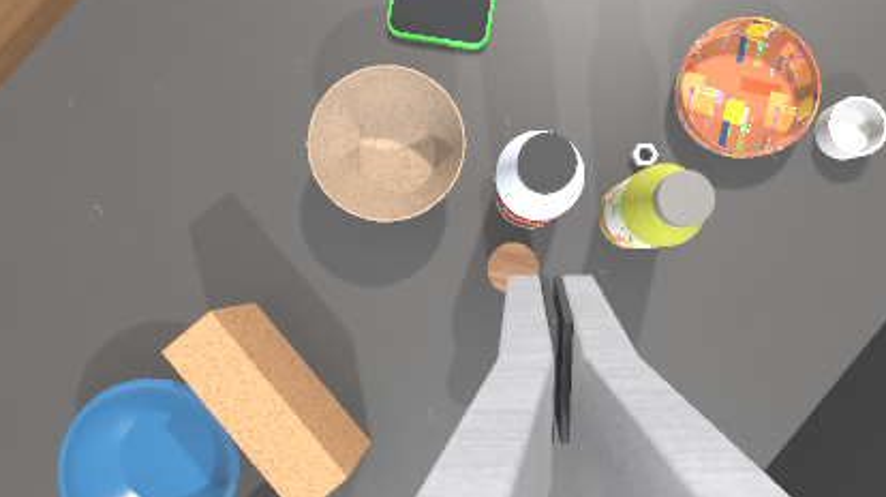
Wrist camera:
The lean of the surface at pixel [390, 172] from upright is 90°.
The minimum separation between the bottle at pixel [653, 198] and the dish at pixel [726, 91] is 2 inches.
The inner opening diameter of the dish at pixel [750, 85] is 4 inches.
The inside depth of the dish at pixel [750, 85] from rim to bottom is 1 inch.
